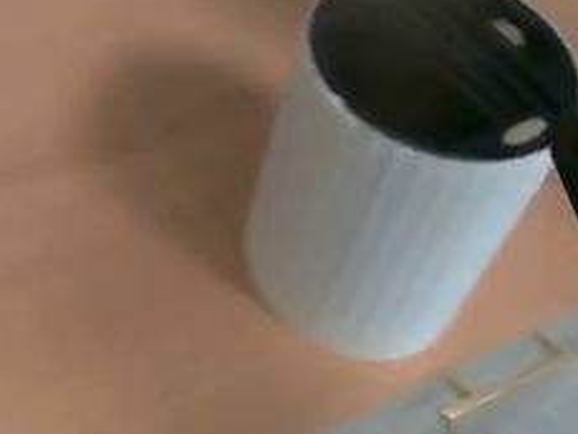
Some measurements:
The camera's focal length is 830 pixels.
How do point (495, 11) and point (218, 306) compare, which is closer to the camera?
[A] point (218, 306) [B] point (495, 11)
[B] point (495, 11)
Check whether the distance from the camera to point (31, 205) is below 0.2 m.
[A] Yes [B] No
[B] No
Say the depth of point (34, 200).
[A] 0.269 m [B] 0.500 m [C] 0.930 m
[B] 0.500 m
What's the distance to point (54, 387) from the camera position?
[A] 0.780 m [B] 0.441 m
[B] 0.441 m
